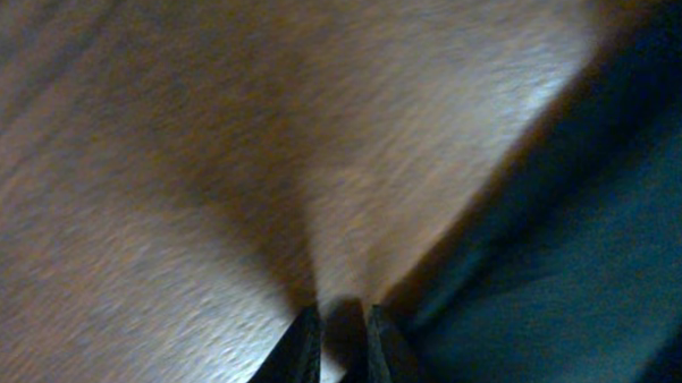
> What's the z-distance of the point at (662, 68) from the camera? A rough figure will do.
Along the camera's viewing axis, the point at (662, 68) is 0.09m out.
> Please tell me the depth of the point at (59, 210) as seen from the camera. A rough figure will do.
The distance between the lens and the point at (59, 210) is 0.08m.
> Camera-to-point at (240, 272) range? A rough figure will do.
From the viewpoint of this photo, the point at (240, 272) is 0.09m away.
> What is the depth value of the point at (163, 53)? A rough figure will do.
The range from the camera to the point at (163, 53) is 0.07m.
> How far off is the point at (501, 112) from whoever took this picture? A rough figure will do.
The depth of the point at (501, 112) is 0.09m.
